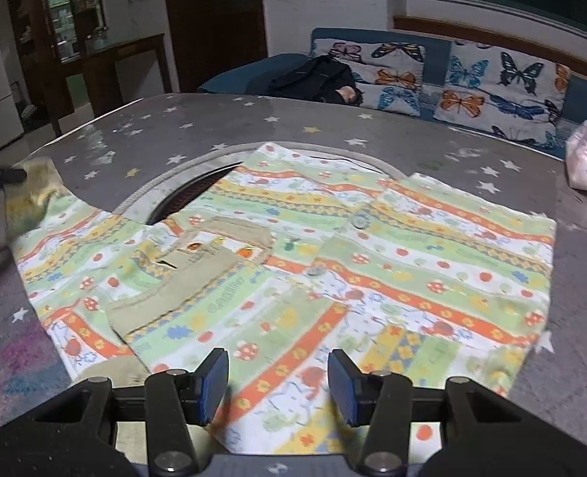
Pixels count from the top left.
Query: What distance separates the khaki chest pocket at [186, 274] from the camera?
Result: 24.1 centimeters
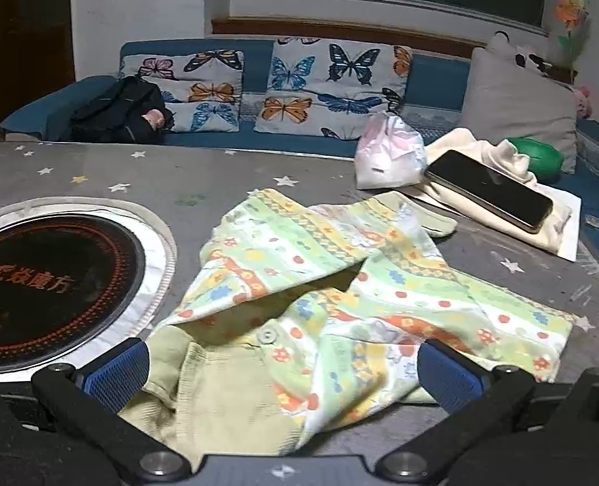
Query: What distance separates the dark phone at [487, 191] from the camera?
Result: 47.4 centimeters
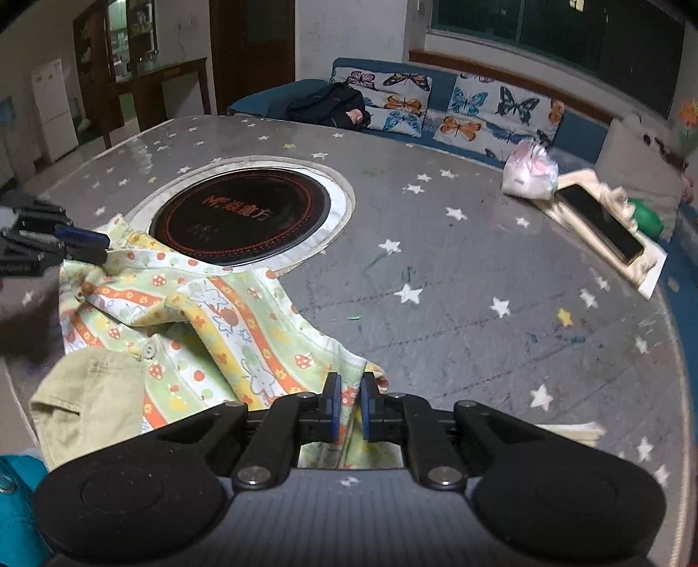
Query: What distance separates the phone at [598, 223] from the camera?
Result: 36.4 centimeters
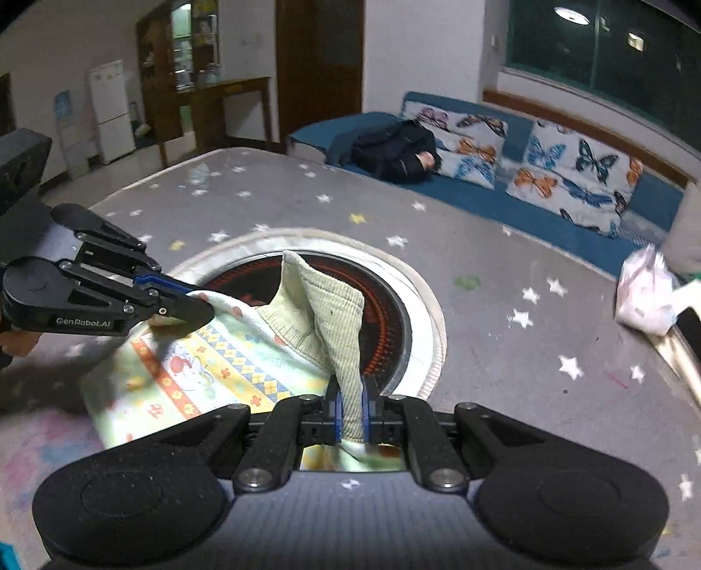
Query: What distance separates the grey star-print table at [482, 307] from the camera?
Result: 30.8 centimeters
